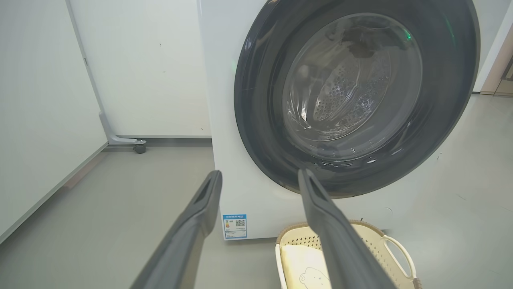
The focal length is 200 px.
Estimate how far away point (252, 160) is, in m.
0.454
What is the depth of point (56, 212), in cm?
68.9
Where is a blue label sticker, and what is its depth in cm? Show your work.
Position in the image: (235, 227)
Opposite edges: (223, 227), (246, 226)
Apparent size = sqrt((246 - 223)^2 + (227 - 226)^2) = 23 px
Real size: about 6.6 cm
Distance = focal length * real size / apparent size = 200 * 6.6 / 23 = 57.4 cm
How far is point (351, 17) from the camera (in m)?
0.327
